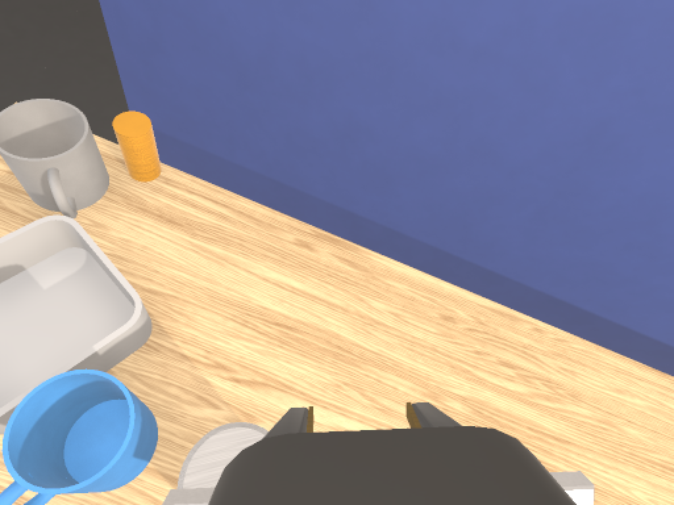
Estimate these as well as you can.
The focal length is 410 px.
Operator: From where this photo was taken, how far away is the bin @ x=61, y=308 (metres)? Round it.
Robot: 0.40
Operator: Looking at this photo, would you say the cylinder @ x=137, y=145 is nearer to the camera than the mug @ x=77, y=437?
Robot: No
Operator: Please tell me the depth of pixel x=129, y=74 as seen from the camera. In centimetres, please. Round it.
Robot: 69
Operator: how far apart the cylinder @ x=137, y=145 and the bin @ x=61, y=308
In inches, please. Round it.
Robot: 7
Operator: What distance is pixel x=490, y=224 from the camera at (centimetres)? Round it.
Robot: 69
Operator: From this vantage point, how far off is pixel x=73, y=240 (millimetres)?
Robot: 422
